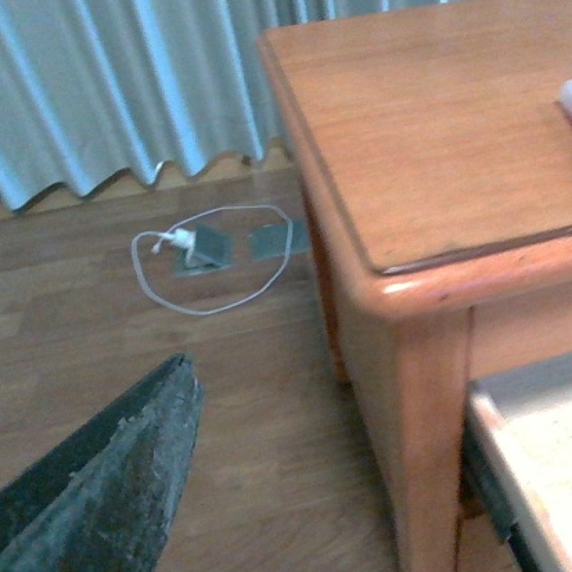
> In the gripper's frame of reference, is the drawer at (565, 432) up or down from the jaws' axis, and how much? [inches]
You'd move 8.9 inches down.
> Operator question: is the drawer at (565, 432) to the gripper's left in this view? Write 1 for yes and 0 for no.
0
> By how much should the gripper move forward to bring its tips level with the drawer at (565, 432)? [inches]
Roughly 7.8 inches ahead of the tips.
